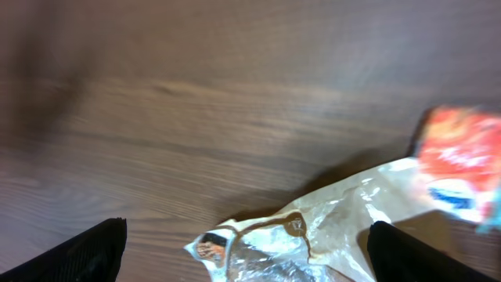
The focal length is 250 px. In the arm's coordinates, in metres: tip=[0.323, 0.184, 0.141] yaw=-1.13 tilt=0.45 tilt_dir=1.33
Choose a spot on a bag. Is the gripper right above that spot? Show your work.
Bag: pixel (314, 243)
Spot straight below the gripper: (307, 152)
Error right in the picture ≈ 0.013 m
Error up in the picture ≈ -0.075 m
Picture right, in the arm's axes = (cos(yaw), sin(yaw)) = (cos(-1.13), sin(-1.13)) = (0.427, -0.904)
Picture up, in the arm's axes = (-sin(yaw), cos(yaw)) = (0.904, 0.427)
Move = error right × picture right + error up × picture up = 0.013 × (0.427, -0.904) + (-0.075) × (0.904, 0.427) = (-0.062, -0.044) m
Goal = tip + move = (0.323, 0.184) + (-0.062, -0.044) = (0.261, 0.140) m
Distance to move = √((-0.062)² + (-0.044)²) = 0.076 m
Lined up (within 0.02 m)? 0.076 ≥ 0.02, so no
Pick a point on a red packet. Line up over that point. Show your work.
Red packet: pixel (459, 160)
Spot straight below the gripper: (307, 152)
Error right in the picture ≈ 0.109 m
Error up in the picture ≈ 0.008 m (as if seen from straight overhead; perspective puts the point's pixel below the landing spot)
Picture right, in the arm's axes = (cos(yaw), sin(yaw)) = (cos(-1.13), sin(-1.13)) = (0.427, -0.904)
Picture up, in the arm's axes = (-sin(yaw), cos(yaw)) = (0.904, 0.427)
Move = error right × picture right + error up × picture up = 0.109 × (0.427, -0.904) + 0.008 × (0.904, 0.427) = (0.054, -0.095) m
Goal = tip + move = (0.323, 0.184) + (0.054, -0.095) = (0.377, 0.089) m
Distance to move = √(0.054² + (-0.095)²) = 0.109 m
Lined up already (within 0.02 m)? 0.109 ≥ 0.02, so no
